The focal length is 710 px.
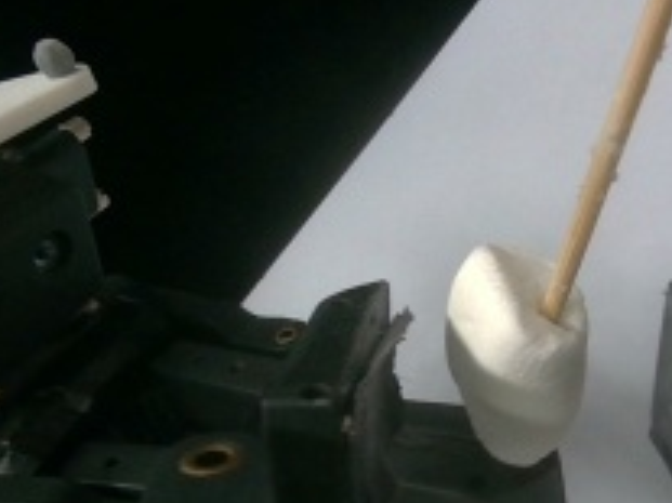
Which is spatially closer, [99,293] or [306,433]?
[306,433]

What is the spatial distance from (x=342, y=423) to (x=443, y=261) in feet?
0.796

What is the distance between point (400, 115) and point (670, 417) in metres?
0.354

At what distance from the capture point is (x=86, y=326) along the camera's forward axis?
16.0 cm

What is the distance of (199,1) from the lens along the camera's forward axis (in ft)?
3.197

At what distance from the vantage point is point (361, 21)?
103.5cm

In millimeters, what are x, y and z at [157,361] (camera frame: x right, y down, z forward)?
(-37, 24, 158)

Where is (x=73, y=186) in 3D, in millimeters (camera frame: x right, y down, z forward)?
(-50, -12, 148)

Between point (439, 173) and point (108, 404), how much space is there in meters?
0.238

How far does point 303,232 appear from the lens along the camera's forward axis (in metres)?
0.447

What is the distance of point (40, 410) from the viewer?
14.4 centimetres

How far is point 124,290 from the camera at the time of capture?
0.172 meters

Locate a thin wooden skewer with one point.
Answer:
(621, 95)

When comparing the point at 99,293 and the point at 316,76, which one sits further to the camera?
the point at 316,76

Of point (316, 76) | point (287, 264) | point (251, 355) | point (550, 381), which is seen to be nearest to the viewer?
point (550, 381)

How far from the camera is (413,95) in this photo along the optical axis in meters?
0.433

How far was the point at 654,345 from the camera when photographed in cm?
19.9

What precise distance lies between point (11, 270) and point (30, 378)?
23 mm
